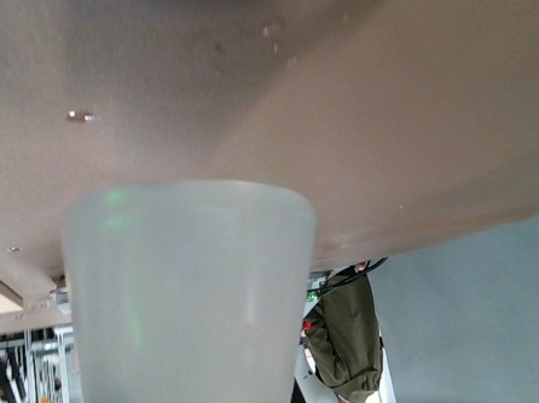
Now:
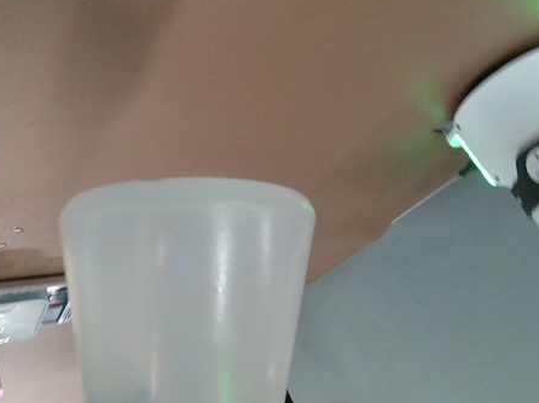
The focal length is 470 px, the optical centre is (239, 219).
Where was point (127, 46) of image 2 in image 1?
[238, 164]
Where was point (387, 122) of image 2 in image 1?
out of view
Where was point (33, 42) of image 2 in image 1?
[139, 175]
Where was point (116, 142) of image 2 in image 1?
hidden
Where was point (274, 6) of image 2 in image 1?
[420, 120]
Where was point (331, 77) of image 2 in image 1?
[488, 147]
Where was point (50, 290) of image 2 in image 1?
hidden
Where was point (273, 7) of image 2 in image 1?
[418, 120]
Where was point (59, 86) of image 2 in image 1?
hidden
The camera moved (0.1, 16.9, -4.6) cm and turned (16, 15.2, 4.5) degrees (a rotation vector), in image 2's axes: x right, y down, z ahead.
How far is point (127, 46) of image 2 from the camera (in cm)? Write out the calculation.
Match in image 1: (238, 164)
Lens distortion: small
Corrected for the turn = (238, 164) rotated by (-16, -15.2, -4.5) degrees = (110, 303)
Shift in y = 303 − 46 = 257 px
Pixels from centre = 303 − 219 = 84 px
Depth = (focal length × move down − pixels from centre × move ahead) / shift = (470 × 16.9 − 84 × (-4.6)) / 257 = (7943 − (-386.4)) / 257 = 8329.4 / 257 = 32.4 cm
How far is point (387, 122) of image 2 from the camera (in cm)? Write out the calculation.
Match in image 1: out of view, so can't triangulate
Depth by eye ≈ 53.8 cm
